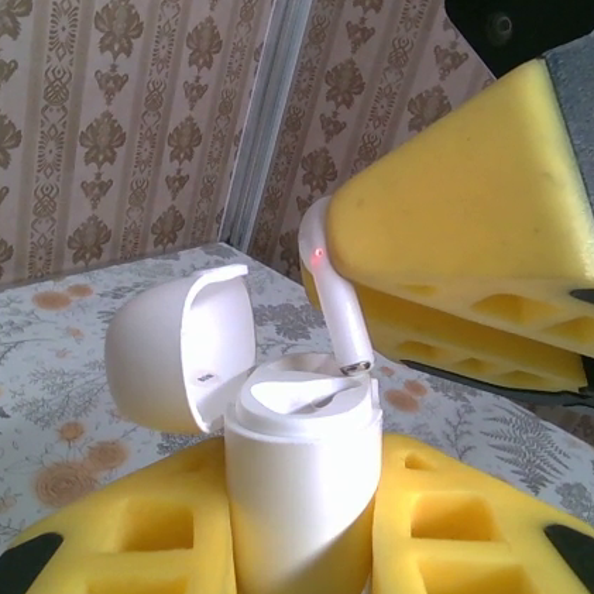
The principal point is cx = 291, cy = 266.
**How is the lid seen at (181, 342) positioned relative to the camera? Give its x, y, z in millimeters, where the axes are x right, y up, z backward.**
(-13, -9, -65)

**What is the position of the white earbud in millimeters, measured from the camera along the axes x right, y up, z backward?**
(8, -6, -85)

